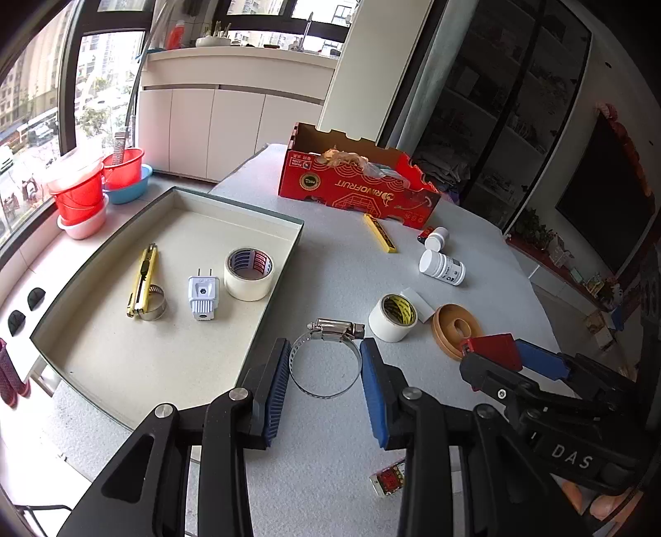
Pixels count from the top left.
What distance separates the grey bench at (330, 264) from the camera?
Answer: 12.8 inches
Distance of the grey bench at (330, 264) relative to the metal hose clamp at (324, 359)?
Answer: 5.3 inches
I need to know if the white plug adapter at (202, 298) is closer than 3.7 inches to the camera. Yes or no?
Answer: no
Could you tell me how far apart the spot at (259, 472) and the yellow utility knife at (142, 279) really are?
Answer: 8.0 inches
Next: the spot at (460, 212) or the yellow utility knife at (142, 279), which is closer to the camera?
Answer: the yellow utility knife at (142, 279)
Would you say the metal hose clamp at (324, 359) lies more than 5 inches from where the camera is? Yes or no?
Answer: yes
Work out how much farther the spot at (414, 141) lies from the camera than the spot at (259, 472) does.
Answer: 27.8 inches
